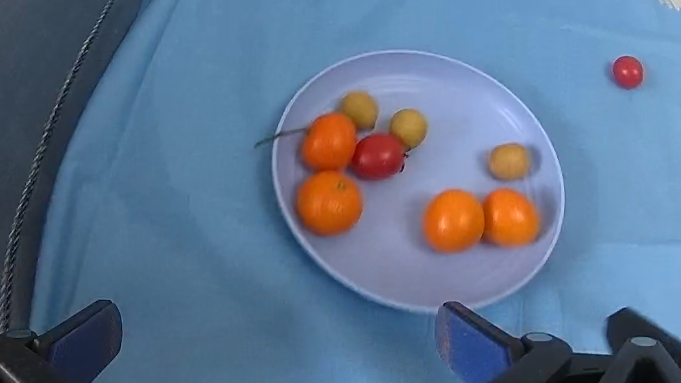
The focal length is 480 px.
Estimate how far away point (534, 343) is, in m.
0.091
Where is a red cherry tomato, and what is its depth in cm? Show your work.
Location: (379, 155)
Endpoints: (353, 156), (404, 156)
Span in the image = 404 − 353 = 51 px
Real span ≈ 3.3 cm
Depth = focal length × real span ÷ span in the image = 480 × 3.3 ÷ 51 = 31.1 cm
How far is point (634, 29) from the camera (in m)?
0.392
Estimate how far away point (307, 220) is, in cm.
27.9
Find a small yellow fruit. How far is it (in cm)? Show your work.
Location: (358, 105)
Endpoints: (346, 94), (375, 124)
Span in the image = √((375 − 346)² + (124 − 94)²) = 42 px
Real span ≈ 2.8 cm
Depth = focal length × real span ÷ span in the image = 480 × 2.8 ÷ 42 = 32.0 cm
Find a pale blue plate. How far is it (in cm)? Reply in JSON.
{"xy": [383, 258], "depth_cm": 28.3}
